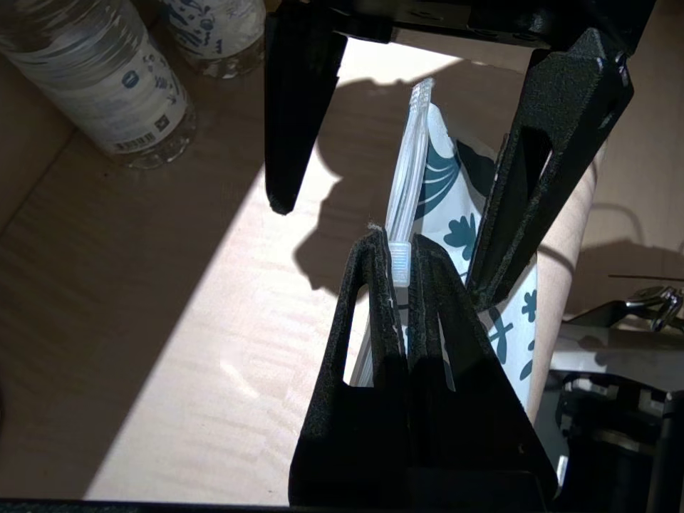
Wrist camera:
<question>Tell me the distance from the camera to pixel (268, 277). [centimeters] No need to be exact.</question>
<answer>28 centimeters.</answer>
<question>Tell me the distance from the camera to the printed bag located at (464, 214). [centimeters] No need to be exact.</question>
<answer>14 centimeters.</answer>
<question>Tell me the distance from the camera to pixel (111, 404). [centimeters] No need to be exact.</question>
<answer>26 centimeters.</answer>
<question>Tell me the distance from the camera to pixel (258, 320). [centimeters] No need to be exact.</question>
<answer>27 centimeters.</answer>
<question>Tell me the distance from the camera to pixel (243, 86). [centimeters] No need to be exact.</question>
<answer>34 centimeters.</answer>
<question>Tell me the distance from the camera to pixel (558, 276). [centimeters] No need to be exact.</question>
<answer>26 centimeters.</answer>
<question>60 centimeters — is pixel (84, 301) closer than that to the camera?</question>
<answer>Yes.</answer>
